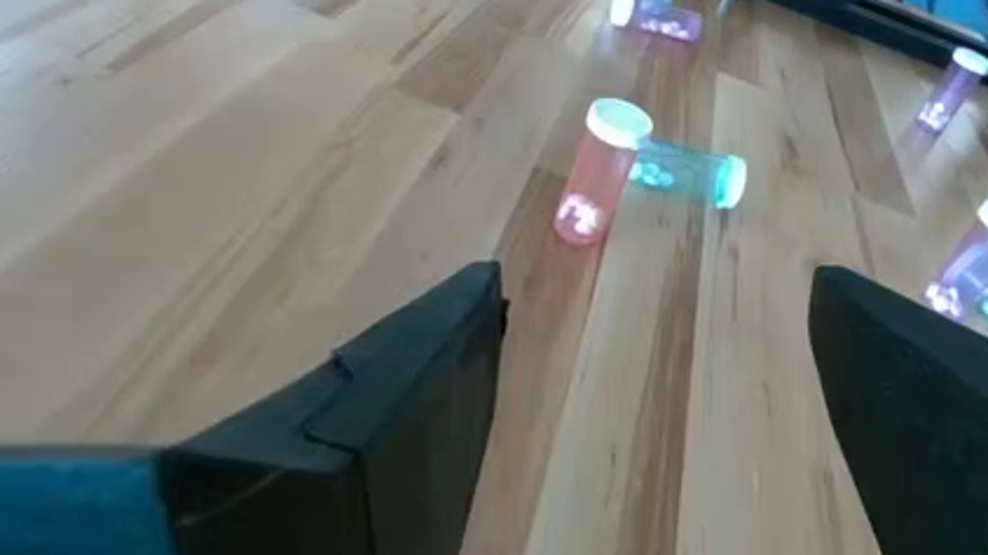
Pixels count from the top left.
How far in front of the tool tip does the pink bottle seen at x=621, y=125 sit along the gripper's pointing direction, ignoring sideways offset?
19.4 centimeters or so.
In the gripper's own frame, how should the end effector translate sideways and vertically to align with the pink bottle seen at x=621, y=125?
It's 0.3 centimeters to the left and 3.1 centimeters down.
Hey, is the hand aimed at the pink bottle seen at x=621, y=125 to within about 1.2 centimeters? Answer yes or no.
No.
